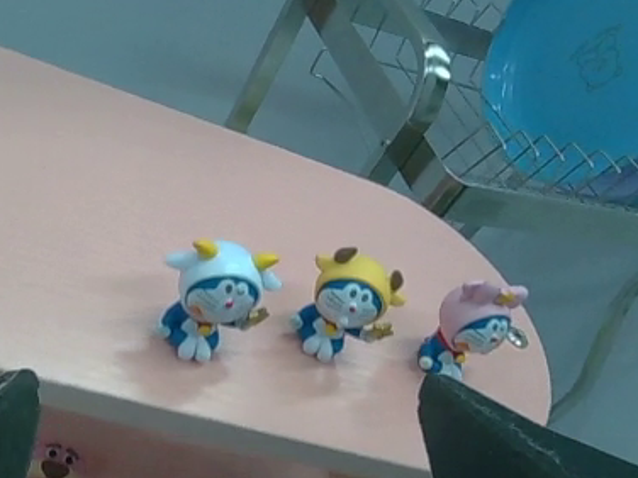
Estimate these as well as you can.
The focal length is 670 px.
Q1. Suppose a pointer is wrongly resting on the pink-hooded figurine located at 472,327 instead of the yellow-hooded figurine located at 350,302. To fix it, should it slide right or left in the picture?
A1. left

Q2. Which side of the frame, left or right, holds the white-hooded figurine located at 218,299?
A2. left

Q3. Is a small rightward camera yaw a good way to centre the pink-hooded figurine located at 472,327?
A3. yes

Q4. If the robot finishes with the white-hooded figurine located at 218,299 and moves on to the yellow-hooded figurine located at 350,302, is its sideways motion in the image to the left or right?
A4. right

